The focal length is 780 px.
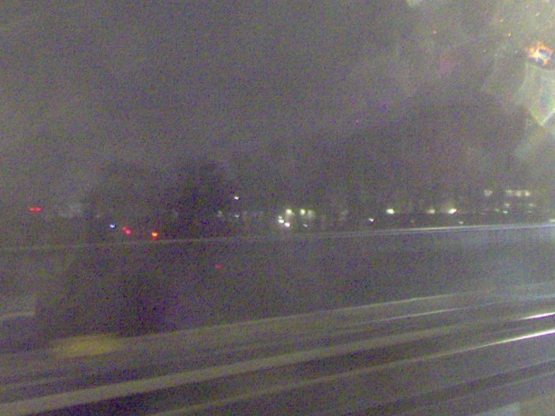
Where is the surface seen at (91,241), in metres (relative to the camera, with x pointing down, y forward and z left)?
(0.22, 5.57, 1.33)

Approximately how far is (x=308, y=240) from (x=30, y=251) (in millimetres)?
2674

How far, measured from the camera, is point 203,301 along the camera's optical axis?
263 feet

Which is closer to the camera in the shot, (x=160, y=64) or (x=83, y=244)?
(x=160, y=64)

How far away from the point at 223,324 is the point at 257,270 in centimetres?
5775

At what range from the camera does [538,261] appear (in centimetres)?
930

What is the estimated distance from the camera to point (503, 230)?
28.7ft

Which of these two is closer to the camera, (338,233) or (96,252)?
(96,252)

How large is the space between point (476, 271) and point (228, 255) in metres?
3.37

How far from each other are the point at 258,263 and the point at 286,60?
444cm

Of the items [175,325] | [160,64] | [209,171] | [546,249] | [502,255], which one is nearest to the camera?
[160,64]

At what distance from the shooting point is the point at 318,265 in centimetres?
703

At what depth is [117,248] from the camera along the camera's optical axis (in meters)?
5.69

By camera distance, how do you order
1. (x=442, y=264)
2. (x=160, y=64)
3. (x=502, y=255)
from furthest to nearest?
(x=502, y=255)
(x=442, y=264)
(x=160, y=64)

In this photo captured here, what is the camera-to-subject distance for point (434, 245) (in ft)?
26.6

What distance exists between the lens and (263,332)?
60.3 m

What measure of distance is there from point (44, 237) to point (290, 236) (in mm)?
2301

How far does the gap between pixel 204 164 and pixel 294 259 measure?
162ft

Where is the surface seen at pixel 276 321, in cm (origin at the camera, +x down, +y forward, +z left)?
(922, 6658, 13)

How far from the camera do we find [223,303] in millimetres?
77727

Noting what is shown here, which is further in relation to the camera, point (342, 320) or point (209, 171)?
point (342, 320)

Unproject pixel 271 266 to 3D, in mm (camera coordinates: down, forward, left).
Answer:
(479, 6638, 58)

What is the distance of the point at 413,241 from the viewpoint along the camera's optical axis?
312 inches
